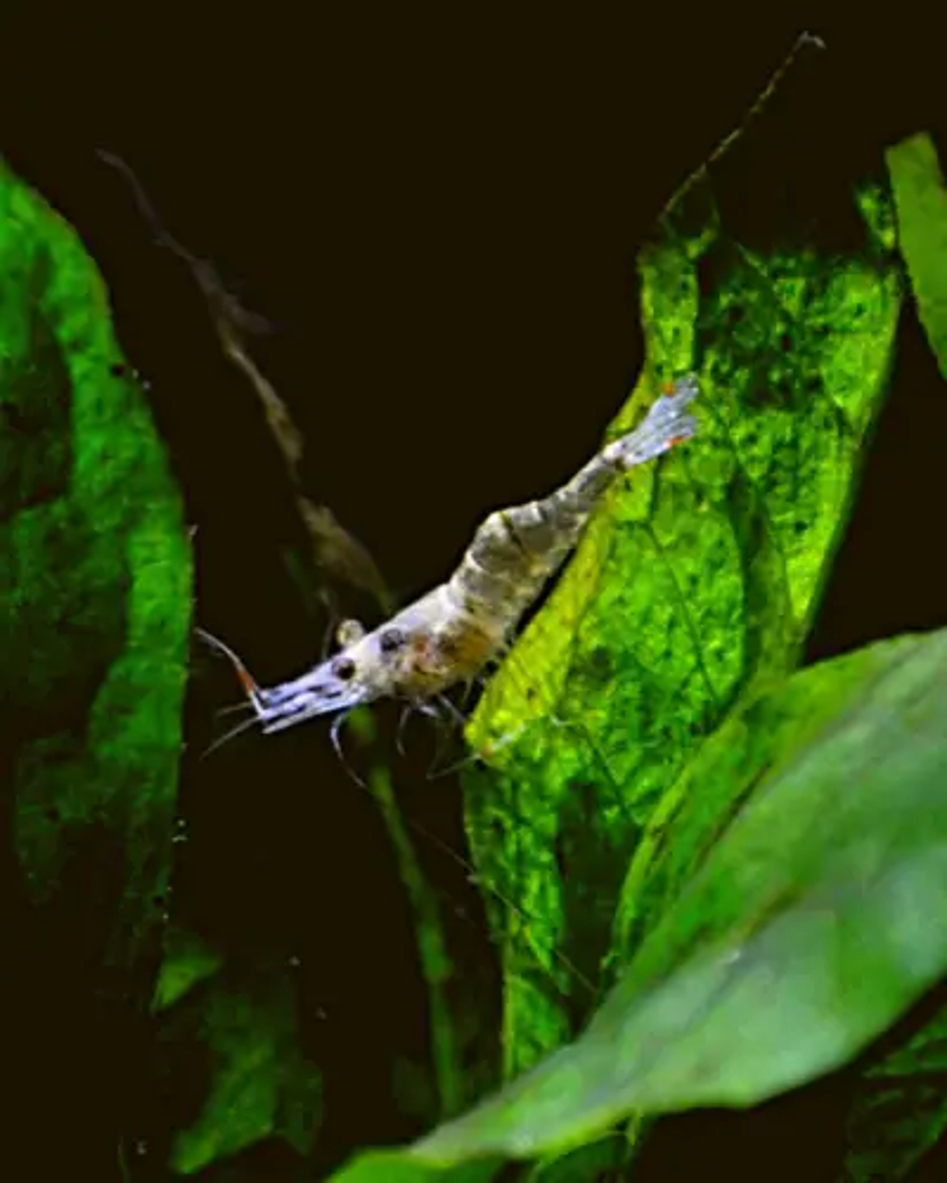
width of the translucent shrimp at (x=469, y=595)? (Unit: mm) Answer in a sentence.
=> The breadth of the translucent shrimp at (x=469, y=595) is about 5 mm.
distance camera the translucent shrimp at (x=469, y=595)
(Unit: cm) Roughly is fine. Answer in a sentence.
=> The range from the camera to the translucent shrimp at (x=469, y=595) is 14 cm.
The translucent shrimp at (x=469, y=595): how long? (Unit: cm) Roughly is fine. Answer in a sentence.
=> The actual length of the translucent shrimp at (x=469, y=595) is close to 3 cm.
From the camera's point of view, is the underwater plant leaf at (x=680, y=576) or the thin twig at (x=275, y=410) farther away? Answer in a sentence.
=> As for the thin twig at (x=275, y=410) and the underwater plant leaf at (x=680, y=576), the farther away is the thin twig.
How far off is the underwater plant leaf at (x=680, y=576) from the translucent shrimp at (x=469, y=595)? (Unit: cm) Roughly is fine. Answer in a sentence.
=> The distance from the translucent shrimp at (x=469, y=595) to the underwater plant leaf at (x=680, y=576) is 3 cm.
